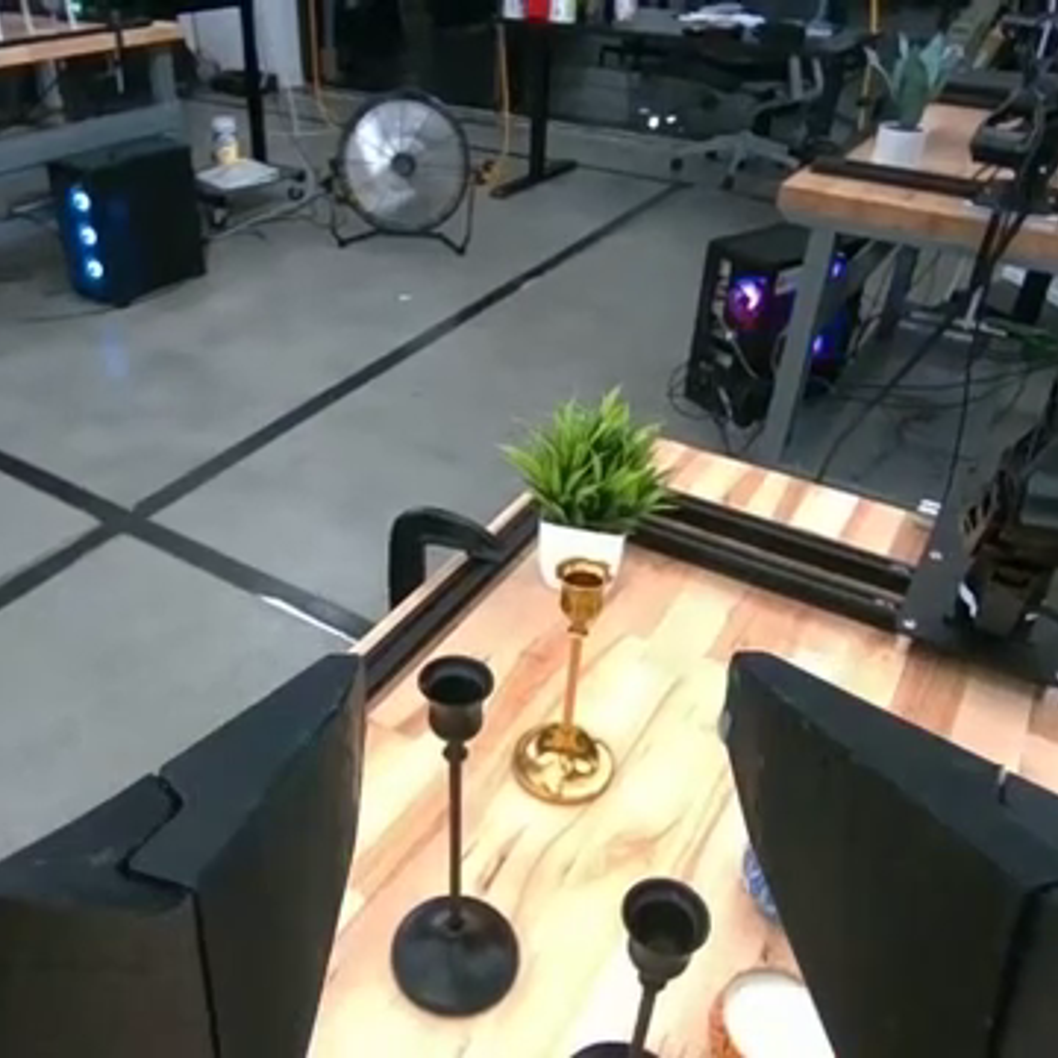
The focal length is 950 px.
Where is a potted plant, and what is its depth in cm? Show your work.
Pixel: (586, 456)
Opposite edges: (570, 404), (619, 567)
Size in pixels = sqrt((619 - 570)^2 + (567 - 404)^2) = 170 px
True size ≈ 14.0 cm
Distance = focal length * true size / size in pixels = 950 * 14.0 / 170 = 78.2 cm
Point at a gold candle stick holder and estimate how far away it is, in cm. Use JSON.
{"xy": [559, 759], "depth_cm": 65.6}
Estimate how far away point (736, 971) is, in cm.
53.9
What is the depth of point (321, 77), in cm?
542.5
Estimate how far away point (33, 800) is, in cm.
172.6
